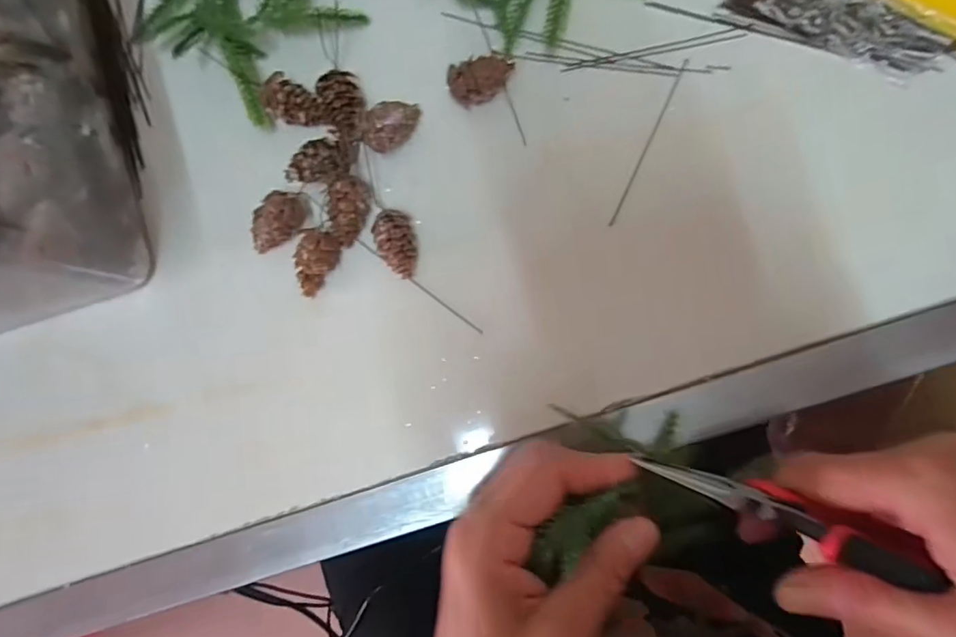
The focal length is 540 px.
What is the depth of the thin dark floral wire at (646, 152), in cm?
29.1
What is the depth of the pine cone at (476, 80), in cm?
28.9
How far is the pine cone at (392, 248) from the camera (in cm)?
28.8
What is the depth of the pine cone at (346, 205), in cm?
28.9
